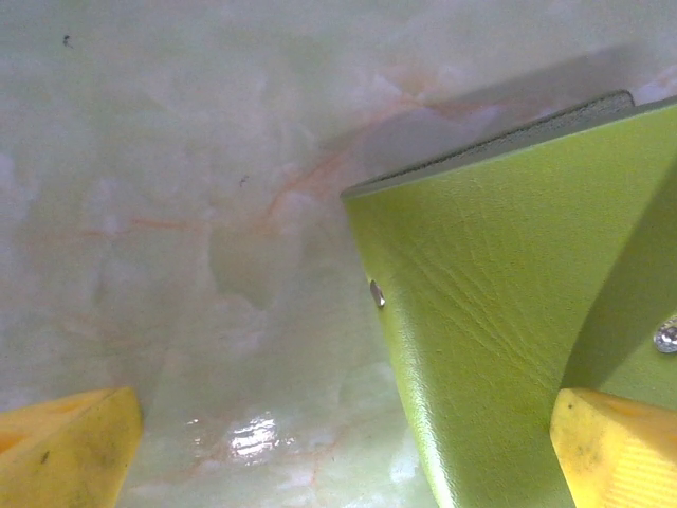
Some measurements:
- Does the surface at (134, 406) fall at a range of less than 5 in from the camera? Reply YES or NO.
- YES.
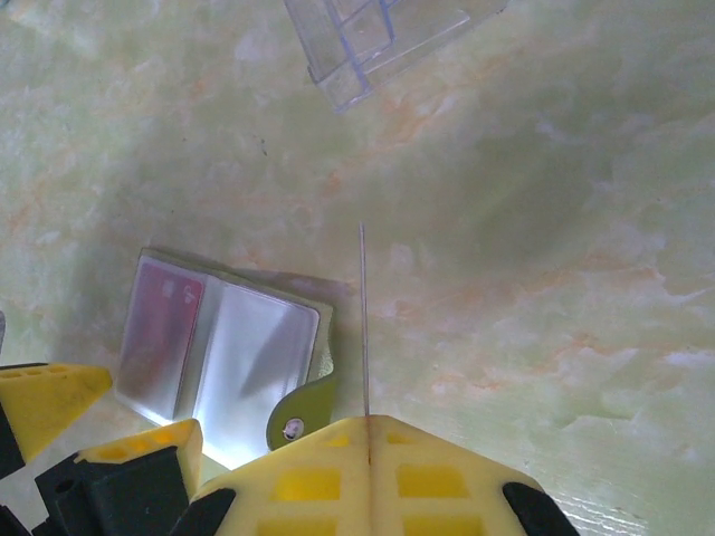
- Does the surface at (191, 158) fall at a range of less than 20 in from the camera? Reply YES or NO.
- YES.
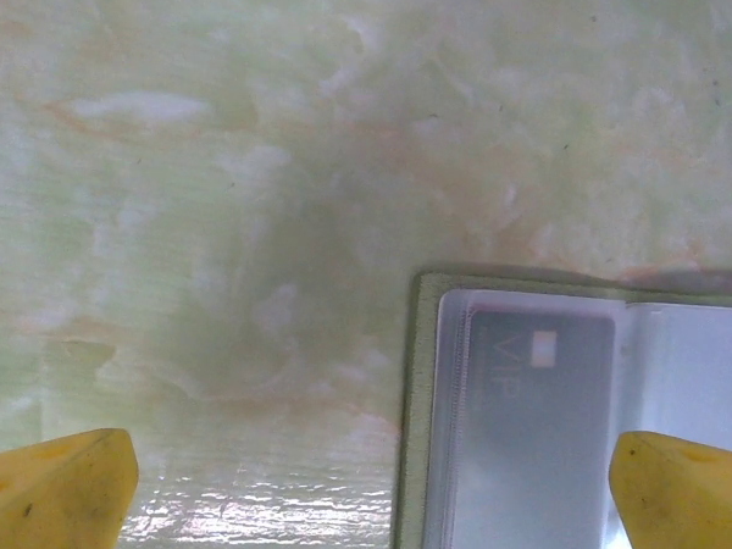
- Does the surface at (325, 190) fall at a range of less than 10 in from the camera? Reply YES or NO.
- YES.
